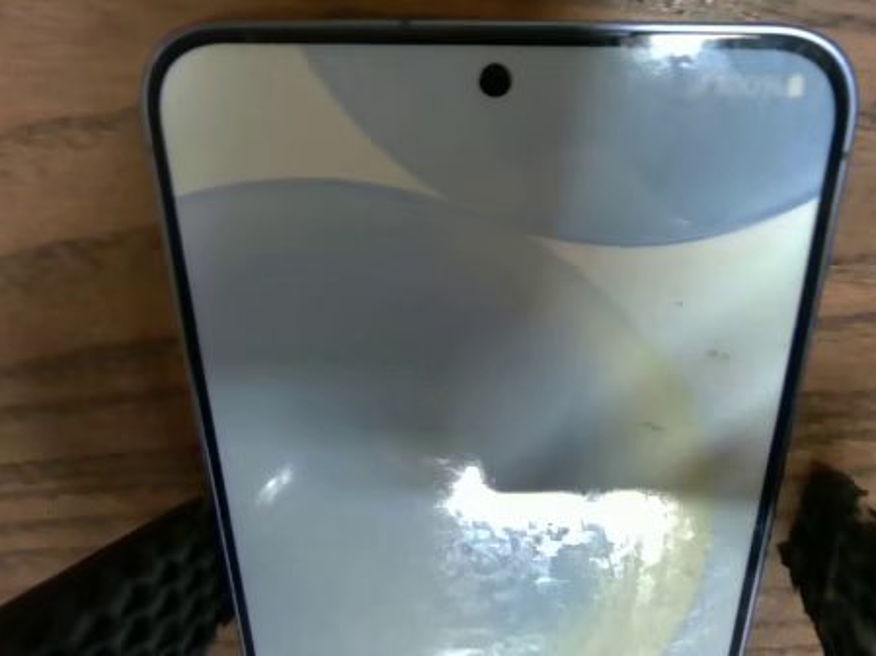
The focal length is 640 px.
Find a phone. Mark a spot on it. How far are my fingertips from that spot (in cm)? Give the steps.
Where the fingertips would meet: at (490, 530), depth ≈ 9.5 cm
Phone: at (498, 213), depth ≈ 7.1 cm
Ahead = object depth − fingertip depth = 7.1 − 9.5 = -2.4 cm
Right of the fingertips ≈ 0.1 cm
Down from the fingertips ≈ -4.4 cm
Total distance = √(ahead² + right² + down²) = √((-2.4)² + 0.1² + (-4.4)²) = 5.0 cm
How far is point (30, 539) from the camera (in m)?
0.098
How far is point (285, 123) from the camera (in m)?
0.068
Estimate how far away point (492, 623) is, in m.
0.094
